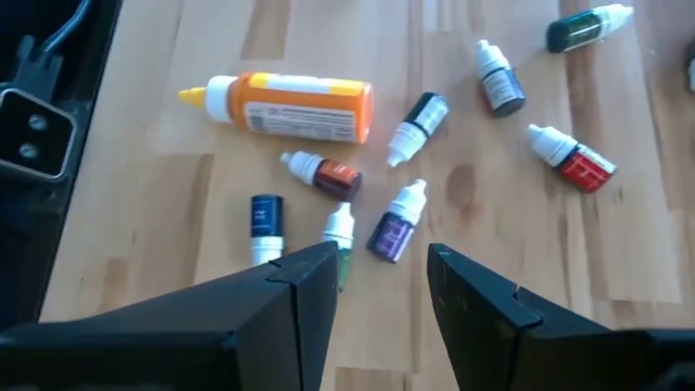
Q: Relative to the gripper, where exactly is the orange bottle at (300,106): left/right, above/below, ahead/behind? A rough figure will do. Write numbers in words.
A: Left by two inches, up by one inch, forward by four inches
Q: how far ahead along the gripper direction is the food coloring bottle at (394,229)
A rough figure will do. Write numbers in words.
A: Three inches
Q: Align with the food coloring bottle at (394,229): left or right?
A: Right
